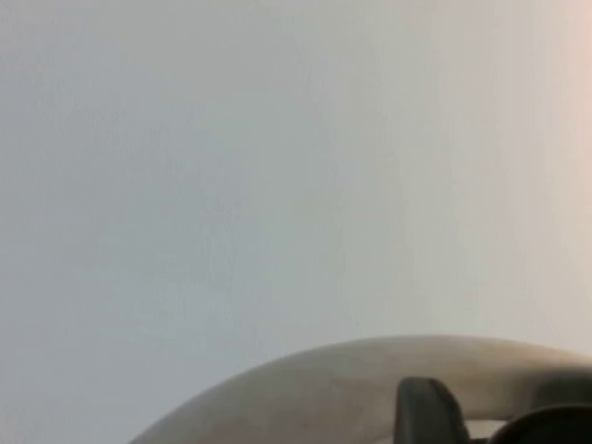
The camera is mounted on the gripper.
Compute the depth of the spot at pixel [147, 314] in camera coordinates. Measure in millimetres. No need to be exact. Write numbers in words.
four hundred thirteen millimetres
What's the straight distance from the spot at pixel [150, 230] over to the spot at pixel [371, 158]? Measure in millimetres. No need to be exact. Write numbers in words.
one hundred fifty-eight millimetres
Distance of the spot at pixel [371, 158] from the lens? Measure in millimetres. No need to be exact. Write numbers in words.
four hundred eighty-one millimetres
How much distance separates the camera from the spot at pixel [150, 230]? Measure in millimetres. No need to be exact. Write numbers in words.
four hundred twelve millimetres
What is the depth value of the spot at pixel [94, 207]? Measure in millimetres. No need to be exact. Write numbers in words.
three hundred ninety-eight millimetres
